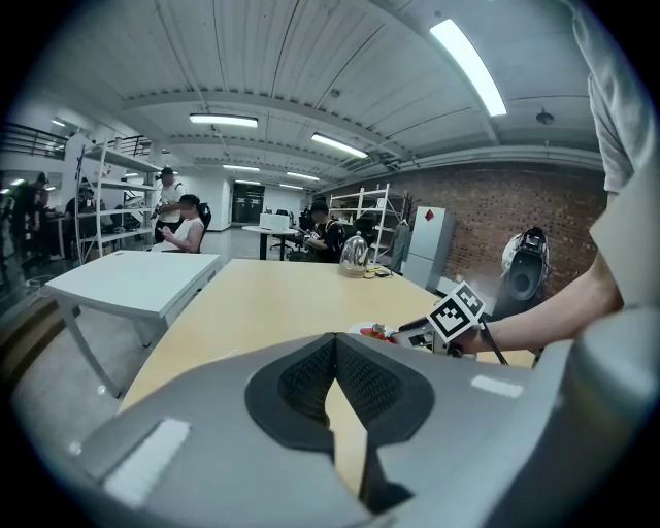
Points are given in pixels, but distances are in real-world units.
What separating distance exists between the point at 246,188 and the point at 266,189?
80.6cm

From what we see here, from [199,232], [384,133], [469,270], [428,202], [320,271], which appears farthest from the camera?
[428,202]

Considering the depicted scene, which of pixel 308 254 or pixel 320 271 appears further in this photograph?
pixel 308 254

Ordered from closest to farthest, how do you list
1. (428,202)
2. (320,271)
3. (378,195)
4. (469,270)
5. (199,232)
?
(320,271), (199,232), (469,270), (428,202), (378,195)

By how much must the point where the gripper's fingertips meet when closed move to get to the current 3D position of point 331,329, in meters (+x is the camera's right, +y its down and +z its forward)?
(-0.008, 0.133, 0.281)

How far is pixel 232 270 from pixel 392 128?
10.589ft

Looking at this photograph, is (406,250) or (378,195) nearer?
(406,250)

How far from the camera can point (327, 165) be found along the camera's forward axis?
14.411 feet

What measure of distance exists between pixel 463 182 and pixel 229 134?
16.505 feet

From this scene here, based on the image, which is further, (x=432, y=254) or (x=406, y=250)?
(x=406, y=250)

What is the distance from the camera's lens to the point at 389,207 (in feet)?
11.209

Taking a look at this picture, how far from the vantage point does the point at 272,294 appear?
0.520m

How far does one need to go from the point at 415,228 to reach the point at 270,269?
2.513 metres

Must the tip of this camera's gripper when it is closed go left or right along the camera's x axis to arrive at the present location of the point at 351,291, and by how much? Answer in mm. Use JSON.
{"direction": "right", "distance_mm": 73}

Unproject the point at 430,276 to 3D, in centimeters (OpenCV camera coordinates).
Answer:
(163.4, 29.1, 231.3)

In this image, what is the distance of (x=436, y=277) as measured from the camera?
2475mm

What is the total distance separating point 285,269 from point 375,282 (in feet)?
1.541

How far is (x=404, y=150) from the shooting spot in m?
2.777

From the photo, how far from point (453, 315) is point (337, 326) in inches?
11.15

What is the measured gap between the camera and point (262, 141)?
314.8cm

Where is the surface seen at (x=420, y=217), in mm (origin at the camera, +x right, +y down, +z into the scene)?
(1494, -715, 2373)

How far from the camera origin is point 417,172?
2.980 meters

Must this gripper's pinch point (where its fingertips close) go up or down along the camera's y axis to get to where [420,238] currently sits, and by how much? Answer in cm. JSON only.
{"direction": "up", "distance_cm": 40.0}

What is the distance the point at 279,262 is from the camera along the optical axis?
2.865 feet

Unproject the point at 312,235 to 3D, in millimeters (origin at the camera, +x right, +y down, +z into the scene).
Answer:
(-225, -287, 1848)

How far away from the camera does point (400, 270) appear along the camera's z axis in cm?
293.4

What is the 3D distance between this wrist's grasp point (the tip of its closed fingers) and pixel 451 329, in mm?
222
